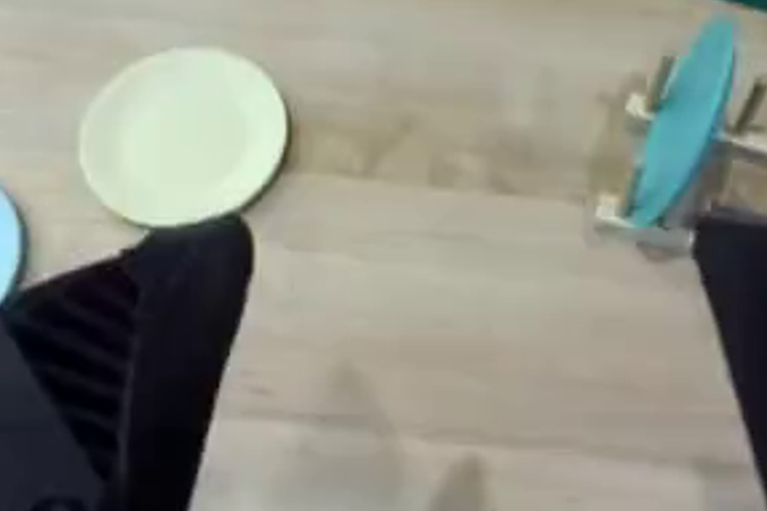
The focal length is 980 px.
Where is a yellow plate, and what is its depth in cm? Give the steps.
Position in the image: (183, 129)
Edge pixels: (80, 162), (285, 110)
Size in pixels = sqrt((285 - 80)^2 + (162 - 110)^2) = 211 px
Physical size ≈ 11.5 cm
Depth = focal length * physical size / size in pixels = 980 * 11.5 / 211 = 53.4 cm
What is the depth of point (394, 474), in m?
0.47
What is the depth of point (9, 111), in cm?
56.1
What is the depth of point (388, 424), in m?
0.48
